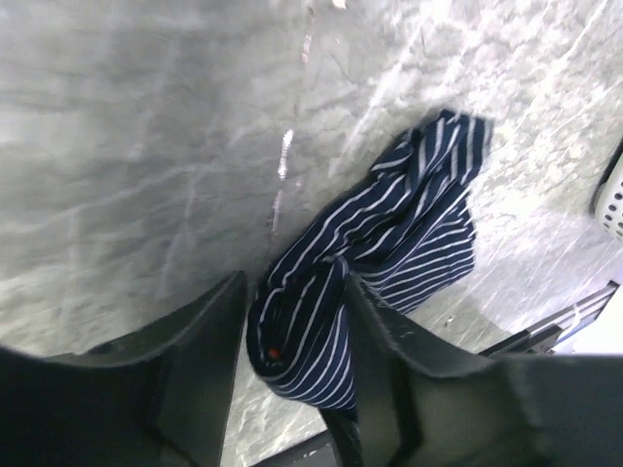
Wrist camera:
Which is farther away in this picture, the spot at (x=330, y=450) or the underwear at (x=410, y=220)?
The spot at (x=330, y=450)
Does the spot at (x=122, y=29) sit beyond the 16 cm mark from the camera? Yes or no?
No
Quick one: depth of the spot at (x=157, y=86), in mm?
101 mm
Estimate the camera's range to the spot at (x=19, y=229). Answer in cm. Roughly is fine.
10 cm
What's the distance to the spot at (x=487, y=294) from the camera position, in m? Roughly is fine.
0.31 m
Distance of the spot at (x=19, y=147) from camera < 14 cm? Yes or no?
Yes
